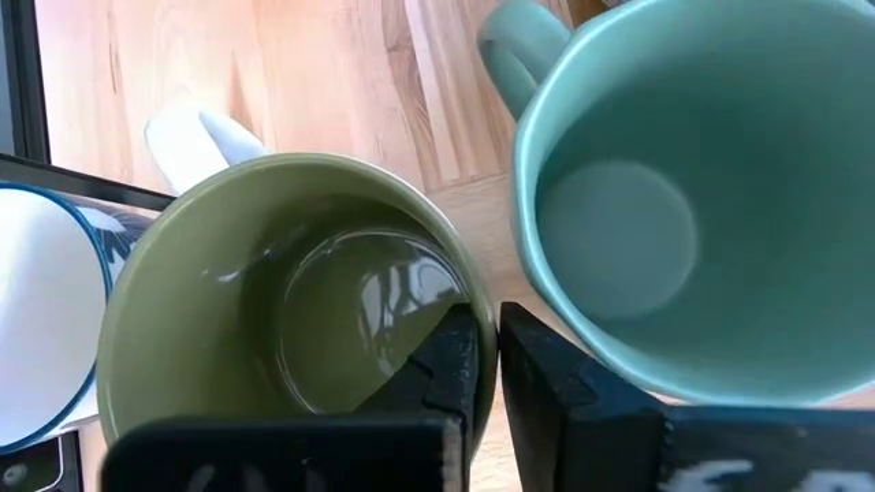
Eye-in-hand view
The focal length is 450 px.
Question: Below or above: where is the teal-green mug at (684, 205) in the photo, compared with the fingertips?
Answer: above

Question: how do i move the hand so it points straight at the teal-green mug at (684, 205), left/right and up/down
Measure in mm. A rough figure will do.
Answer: right 82 millimetres / up 10 millimetres

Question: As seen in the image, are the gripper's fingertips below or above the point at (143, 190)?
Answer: below

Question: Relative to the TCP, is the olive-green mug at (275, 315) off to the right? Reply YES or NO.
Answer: NO

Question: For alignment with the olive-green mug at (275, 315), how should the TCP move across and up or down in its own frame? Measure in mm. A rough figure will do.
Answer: left 73 millimetres / down 23 millimetres

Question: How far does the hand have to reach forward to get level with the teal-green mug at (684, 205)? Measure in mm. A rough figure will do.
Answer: 72 millimetres

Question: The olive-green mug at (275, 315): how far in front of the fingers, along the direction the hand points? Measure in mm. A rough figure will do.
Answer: 46 millimetres

